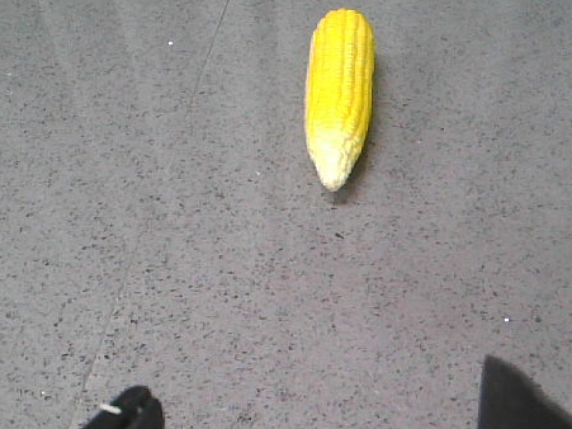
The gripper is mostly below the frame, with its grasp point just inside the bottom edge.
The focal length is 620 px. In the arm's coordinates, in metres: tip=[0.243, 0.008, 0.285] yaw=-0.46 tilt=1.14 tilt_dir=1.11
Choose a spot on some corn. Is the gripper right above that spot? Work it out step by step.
Corn: at (339, 93)
Going straight down, the gripper lands: below the picture
Offset right in the picture ≈ 0.013 m
Offset up in the picture ≈ 0.316 m
Picture right, in the arm's axes = (cos(yaw), sin(yaw)) = (cos(-0.46), sin(-0.46)) = (0.896, -0.444)
Picture up, in the arm's axes = (-sin(yaw), cos(yaw)) = (0.444, 0.896)
Move = offset right × picture right + offset up × picture up = 0.013 × (0.896, -0.444) + 0.316 × (0.444, 0.896) = (0.152, 0.277) m
Goal = tip + move = (0.243, 0.008) + (0.152, 0.277) = (0.395, 0.285) m
Length of the move = √(0.152² + 0.277²) = 0.316 m
Lined up (within 0.02 m)? 0.316 ≥ 0.02, so no
